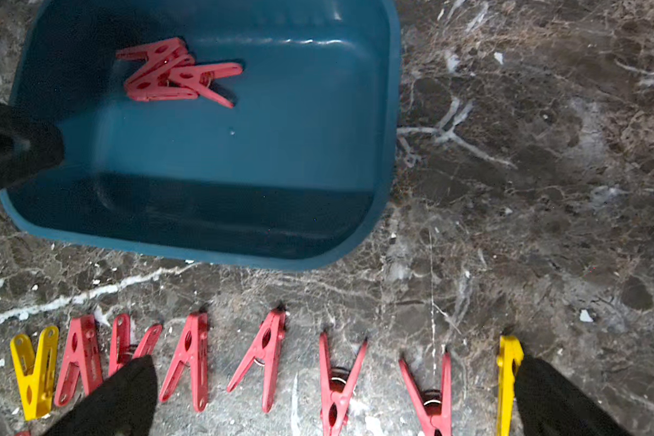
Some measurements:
Prompt: Would the claim 'the red clothespin at pixel (265, 350) sits to the left of the yellow clothespin at pixel (508, 348) from the camera's view' be accurate?
Response: yes

Prompt: Someone told to hand over the right one of the yellow clothespin at pixel (508, 348) and the red clothespin at pixel (265, 350), as seen in this photo, gives the yellow clothespin at pixel (508, 348). Was that wrong?
Response: no

